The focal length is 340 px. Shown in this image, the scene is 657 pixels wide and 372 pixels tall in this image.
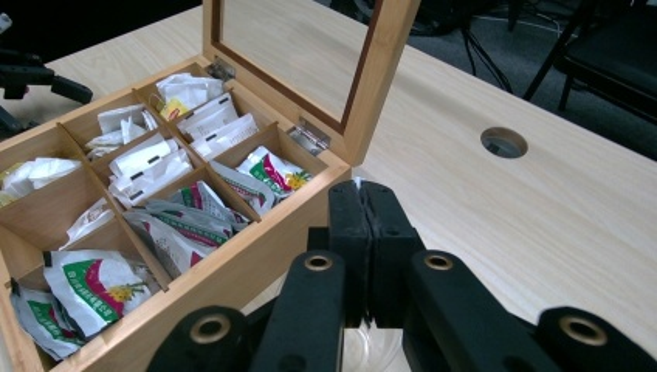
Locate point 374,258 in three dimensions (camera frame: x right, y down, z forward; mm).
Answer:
(11, 17, 79)

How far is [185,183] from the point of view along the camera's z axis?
25.4 cm

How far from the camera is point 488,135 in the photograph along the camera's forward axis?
38.6 cm

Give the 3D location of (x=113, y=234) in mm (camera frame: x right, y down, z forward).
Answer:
(-151, 35, 237)

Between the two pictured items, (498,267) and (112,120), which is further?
(112,120)

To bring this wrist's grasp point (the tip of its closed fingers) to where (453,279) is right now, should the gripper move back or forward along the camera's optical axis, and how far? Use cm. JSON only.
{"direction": "back", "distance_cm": 4.7}

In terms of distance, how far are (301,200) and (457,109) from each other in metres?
0.27

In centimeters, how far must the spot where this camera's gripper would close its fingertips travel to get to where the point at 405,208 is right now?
22.0

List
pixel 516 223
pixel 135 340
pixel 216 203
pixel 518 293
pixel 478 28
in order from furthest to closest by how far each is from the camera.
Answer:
1. pixel 478 28
2. pixel 516 223
3. pixel 518 293
4. pixel 216 203
5. pixel 135 340

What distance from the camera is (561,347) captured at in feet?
0.17

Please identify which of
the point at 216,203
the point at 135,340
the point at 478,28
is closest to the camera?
the point at 135,340

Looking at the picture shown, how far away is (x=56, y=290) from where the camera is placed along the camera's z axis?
0.20 meters

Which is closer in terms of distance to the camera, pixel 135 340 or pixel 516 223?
pixel 135 340

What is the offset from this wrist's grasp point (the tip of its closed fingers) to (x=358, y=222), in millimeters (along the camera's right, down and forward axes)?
(-1, 3, -27)

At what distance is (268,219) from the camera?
23.0cm

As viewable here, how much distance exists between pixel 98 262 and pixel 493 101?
0.44 metres

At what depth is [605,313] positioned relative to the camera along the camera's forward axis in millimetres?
258

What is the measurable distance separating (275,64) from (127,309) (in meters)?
0.23

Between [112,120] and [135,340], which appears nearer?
[135,340]

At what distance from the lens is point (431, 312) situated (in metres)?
0.06

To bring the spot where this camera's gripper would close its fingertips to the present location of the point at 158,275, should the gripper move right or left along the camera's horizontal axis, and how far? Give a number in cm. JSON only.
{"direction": "left", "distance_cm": 11.3}

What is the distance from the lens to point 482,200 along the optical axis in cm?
32.6

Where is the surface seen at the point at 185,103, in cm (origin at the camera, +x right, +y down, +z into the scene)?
(-13.9, -8.1, 32.8)

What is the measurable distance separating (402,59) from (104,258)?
1.397ft

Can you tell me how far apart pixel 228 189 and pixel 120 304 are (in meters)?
0.10

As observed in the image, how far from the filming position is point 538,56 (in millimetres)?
1582

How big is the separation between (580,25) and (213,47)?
1.03 meters
